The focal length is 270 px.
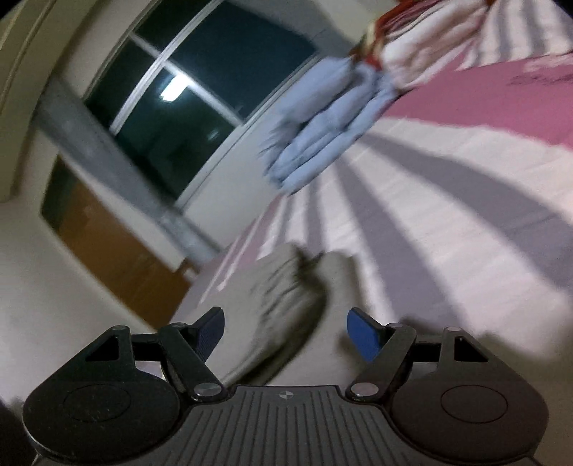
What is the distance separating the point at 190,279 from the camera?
2.078 metres

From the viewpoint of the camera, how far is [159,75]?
4.894 ft

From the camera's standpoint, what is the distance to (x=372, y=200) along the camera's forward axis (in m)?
0.358

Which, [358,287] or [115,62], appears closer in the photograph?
[358,287]

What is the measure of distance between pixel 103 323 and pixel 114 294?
32.0 centimetres

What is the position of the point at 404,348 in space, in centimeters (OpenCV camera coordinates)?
(3.7, 3.2, 7.5)

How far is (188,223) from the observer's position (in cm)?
188.0

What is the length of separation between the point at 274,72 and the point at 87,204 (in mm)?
1888

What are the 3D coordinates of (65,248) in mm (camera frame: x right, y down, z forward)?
(-2286, -11, 2033)

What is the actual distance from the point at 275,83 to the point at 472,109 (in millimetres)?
1559

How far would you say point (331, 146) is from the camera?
2.547 feet

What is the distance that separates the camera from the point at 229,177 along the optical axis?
1769 millimetres

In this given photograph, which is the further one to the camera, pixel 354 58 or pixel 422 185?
pixel 354 58

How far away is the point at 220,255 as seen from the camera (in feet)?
4.584

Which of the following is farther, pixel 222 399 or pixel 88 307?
pixel 88 307

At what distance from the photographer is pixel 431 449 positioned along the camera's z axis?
0.113ft

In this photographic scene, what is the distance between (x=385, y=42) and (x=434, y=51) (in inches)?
6.04
